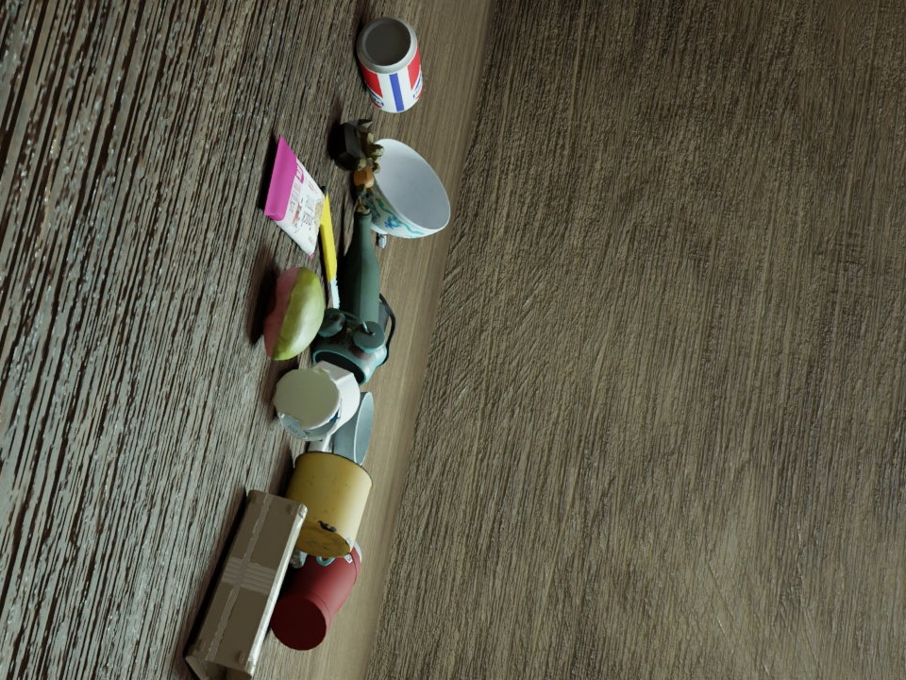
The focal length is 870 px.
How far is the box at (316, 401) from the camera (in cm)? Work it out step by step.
Opposite edges: (272, 400), (361, 400)
Actual size ≈ 9.6 cm
Size in the image = 361 - 272 = 89 px
Depth = focal length * actual size / size in the image = 870 * 9.6 / 89 = 93.8 cm
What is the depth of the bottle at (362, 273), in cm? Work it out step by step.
Opposite edges: (359, 212), (361, 321)
Actual size ≈ 14.4 cm
Size in the image = sqrt((361 - 359)^2 + (321 - 212)^2) = 109 px
Depth = focal length * actual size / size in the image = 870 * 14.4 / 109 = 114.9 cm
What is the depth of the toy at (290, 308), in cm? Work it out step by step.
Opposite edges: (308, 268), (280, 360)
Actual size ≈ 9.2 cm
Size in the image = sqrt((308 - 280)^2 + (360 - 268)^2) = 96 px
Depth = focal length * actual size / size in the image = 870 * 9.2 / 96 = 83.4 cm
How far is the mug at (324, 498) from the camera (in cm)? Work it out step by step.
Opposite edges: (327, 452), (327, 558)
Actual size ≈ 12.8 cm
Size in the image = 558 - 452 = 106 px
Depth = focal length * actual size / size in the image = 870 * 12.8 / 106 = 105.1 cm
